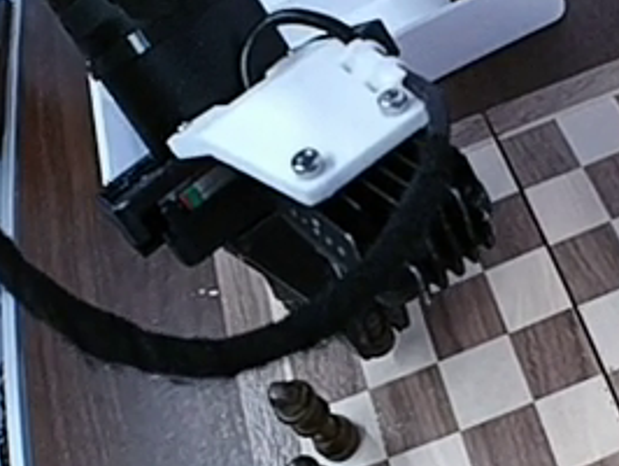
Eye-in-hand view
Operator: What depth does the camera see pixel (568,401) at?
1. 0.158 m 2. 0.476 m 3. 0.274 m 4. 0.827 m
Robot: 3. 0.274 m
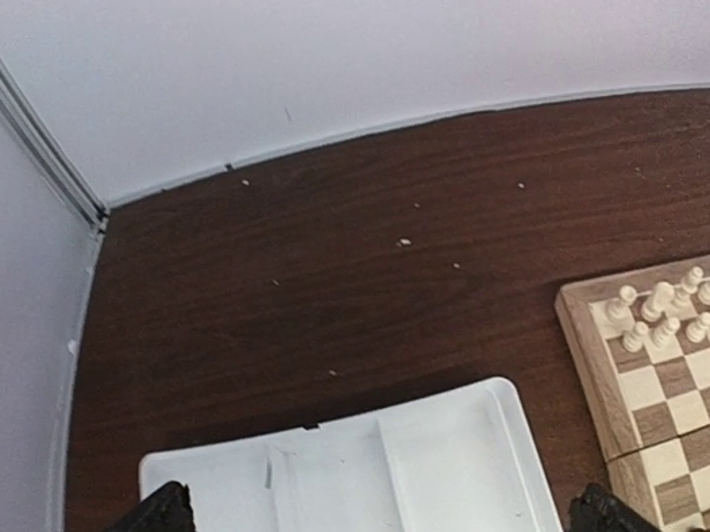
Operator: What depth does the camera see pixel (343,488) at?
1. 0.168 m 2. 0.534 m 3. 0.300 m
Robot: 3. 0.300 m
